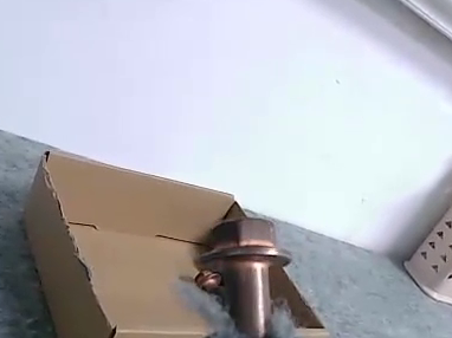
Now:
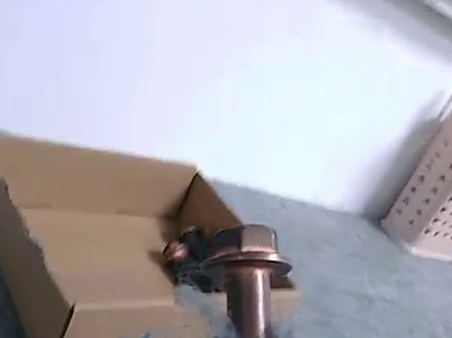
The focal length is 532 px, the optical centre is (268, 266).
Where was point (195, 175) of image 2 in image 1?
[232, 206]
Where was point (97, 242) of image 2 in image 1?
[133, 263]
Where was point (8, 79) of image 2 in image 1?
[64, 99]
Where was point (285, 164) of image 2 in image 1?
[317, 199]
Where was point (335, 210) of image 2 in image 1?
[361, 248]
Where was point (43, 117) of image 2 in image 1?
[91, 137]
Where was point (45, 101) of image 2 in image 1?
[96, 122]
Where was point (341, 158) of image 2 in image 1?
[371, 198]
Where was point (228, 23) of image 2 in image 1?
[277, 62]
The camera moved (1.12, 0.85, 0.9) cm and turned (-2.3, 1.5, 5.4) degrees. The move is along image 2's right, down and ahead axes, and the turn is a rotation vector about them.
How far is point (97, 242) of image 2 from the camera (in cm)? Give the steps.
Same point in image 1: (133, 263)
Lens distortion: small
Corrected for the turn = (133, 263) rotated by (2.3, -1.5, -5.4) degrees = (117, 255)
Parallax in x = 117 − 97 = 20 px
Pixels from centre = 117 − 268 = -151 px
Depth = (focal length × move right − pixels from centre × move ahead) / parallax = (532 × 1.12 − (-151) × 0.9) / 20 = (595.84 − (-135.9)) / 20 = 731.74 / 20 = 36.6 cm
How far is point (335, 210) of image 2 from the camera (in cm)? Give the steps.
Same point in image 1: (361, 248)
Lens distortion: small
Corrected for the turn = (361, 248) rotated by (2.3, -1.5, -5.4) degrees = (344, 219)
Parallax in x = 344 − 335 = 9 px, too small to triangulate
Depth by eye ≈ 64.4 cm
